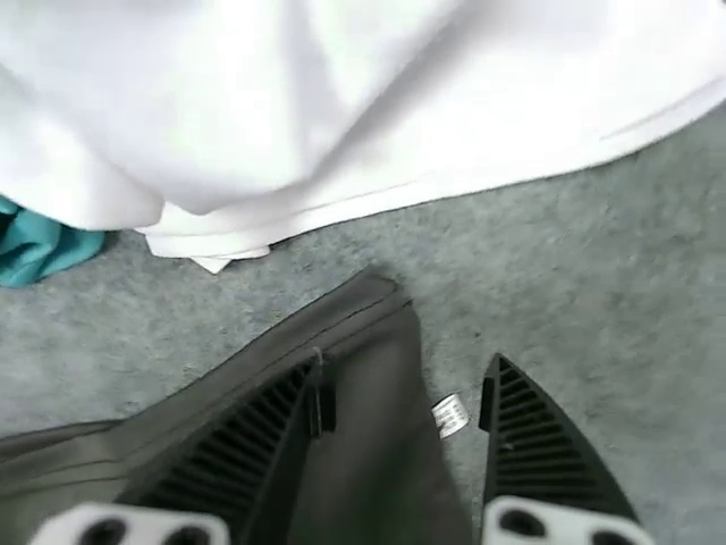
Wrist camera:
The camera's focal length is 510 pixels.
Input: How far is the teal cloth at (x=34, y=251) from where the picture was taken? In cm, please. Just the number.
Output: 16.7
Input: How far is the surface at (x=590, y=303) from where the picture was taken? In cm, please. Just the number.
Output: 20.1
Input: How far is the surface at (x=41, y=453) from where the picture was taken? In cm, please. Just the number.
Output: 20.3
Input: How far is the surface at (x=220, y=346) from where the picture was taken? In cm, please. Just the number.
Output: 19.8
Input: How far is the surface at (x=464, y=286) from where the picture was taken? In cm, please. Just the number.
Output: 19.5
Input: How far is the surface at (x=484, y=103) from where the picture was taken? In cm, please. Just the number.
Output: 17.0
